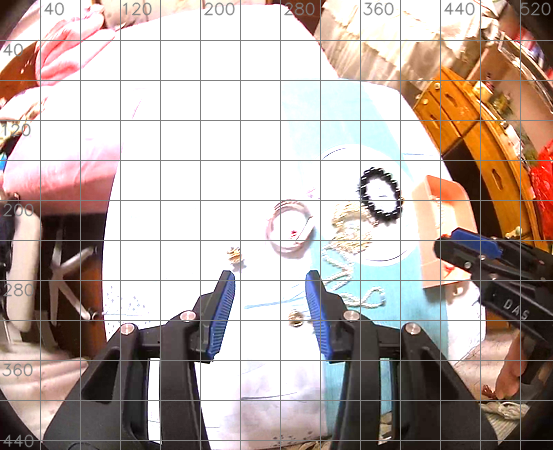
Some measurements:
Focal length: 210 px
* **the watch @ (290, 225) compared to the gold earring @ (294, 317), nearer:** gold earring
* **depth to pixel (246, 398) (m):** 0.187
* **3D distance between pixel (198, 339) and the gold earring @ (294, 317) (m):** 0.189
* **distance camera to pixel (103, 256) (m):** 0.234
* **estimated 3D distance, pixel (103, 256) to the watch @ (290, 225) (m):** 0.276
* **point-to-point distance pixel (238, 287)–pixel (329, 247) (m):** 0.126
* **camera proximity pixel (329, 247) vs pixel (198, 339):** pixel (198, 339)
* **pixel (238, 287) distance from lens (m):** 0.241
